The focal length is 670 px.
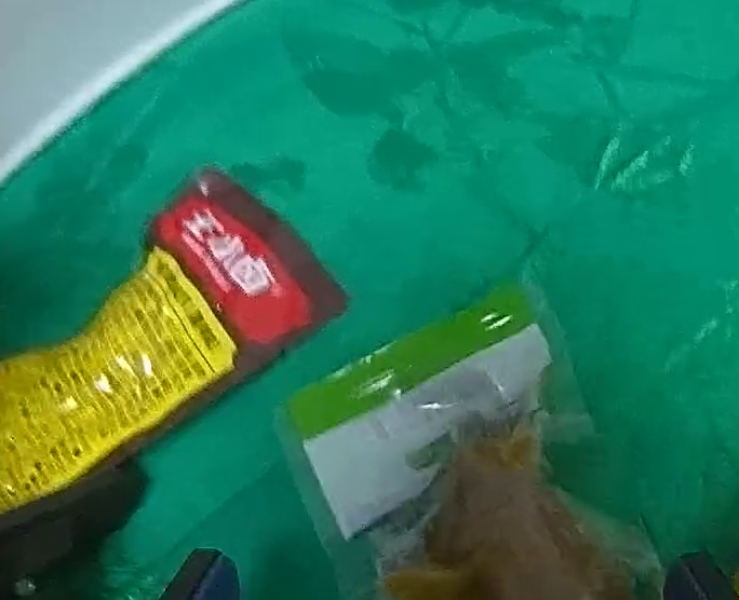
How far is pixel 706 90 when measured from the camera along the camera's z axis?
0.615ft

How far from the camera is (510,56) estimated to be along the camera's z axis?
0.677 feet

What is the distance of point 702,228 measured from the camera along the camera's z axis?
15.8 cm

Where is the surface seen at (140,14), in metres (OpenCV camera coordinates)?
(-0.086, -0.107, 0.223)

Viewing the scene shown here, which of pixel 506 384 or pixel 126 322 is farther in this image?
pixel 126 322

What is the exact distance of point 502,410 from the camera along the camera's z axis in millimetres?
125

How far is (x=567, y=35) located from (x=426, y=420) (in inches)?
6.03

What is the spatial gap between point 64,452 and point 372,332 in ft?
0.253

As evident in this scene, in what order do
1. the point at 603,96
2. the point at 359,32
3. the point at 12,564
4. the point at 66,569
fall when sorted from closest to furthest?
the point at 12,564, the point at 66,569, the point at 603,96, the point at 359,32

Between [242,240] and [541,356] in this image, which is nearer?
[541,356]

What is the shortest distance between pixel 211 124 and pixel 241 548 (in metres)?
0.136

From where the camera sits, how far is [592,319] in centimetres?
14.8

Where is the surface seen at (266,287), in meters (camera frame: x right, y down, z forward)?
(-0.024, -0.003, 0.157)

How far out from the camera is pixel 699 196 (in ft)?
0.538

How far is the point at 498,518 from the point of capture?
107 mm

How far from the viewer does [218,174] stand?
0.191 metres

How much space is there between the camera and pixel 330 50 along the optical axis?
222 mm

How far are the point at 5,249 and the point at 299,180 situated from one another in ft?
0.333

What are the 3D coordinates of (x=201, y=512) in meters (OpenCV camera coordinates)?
(-0.037, 0.045, 0.138)

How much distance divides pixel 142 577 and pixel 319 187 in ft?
0.365

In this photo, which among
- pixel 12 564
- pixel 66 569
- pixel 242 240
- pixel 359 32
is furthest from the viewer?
pixel 359 32

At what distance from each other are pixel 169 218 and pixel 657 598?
0.145 m

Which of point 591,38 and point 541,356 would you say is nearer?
point 541,356
